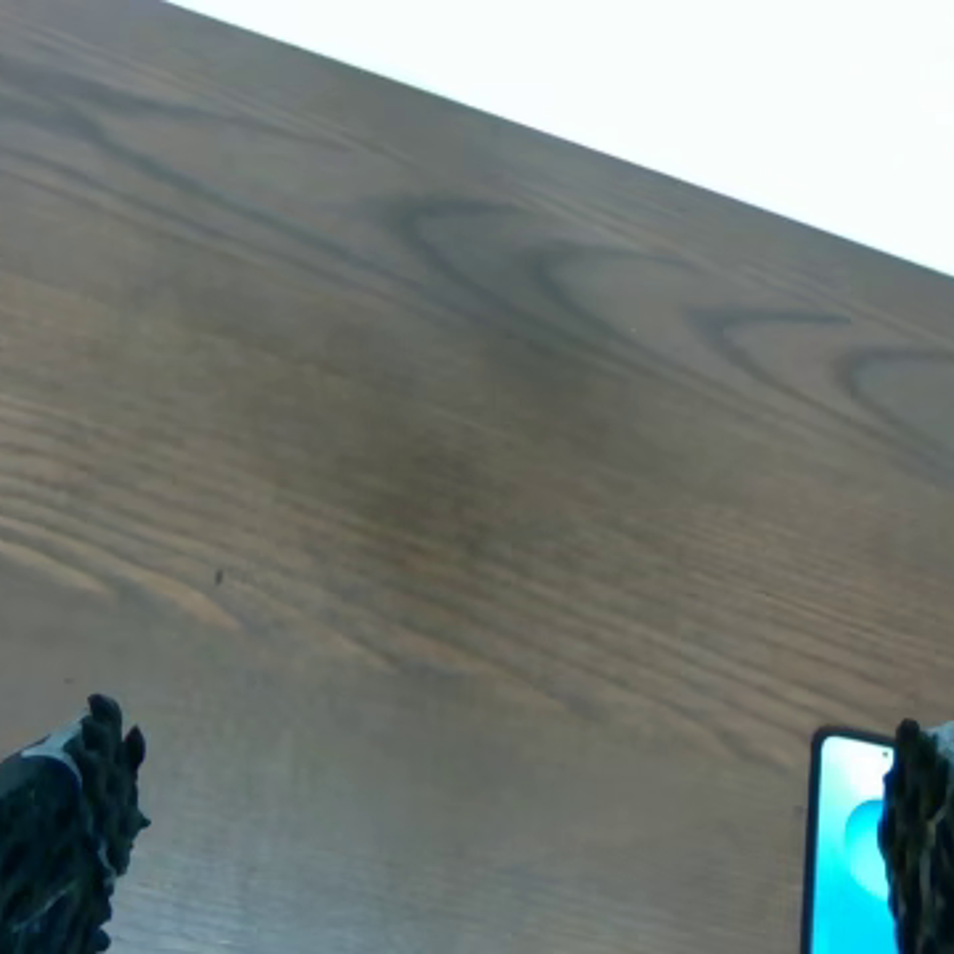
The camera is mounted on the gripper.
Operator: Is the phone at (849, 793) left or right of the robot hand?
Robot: Right, judging by the image.
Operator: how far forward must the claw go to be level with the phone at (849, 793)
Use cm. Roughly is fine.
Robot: Approximately 25 cm.
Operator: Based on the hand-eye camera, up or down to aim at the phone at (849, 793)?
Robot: It has to go down to point at the phone at (849, 793).
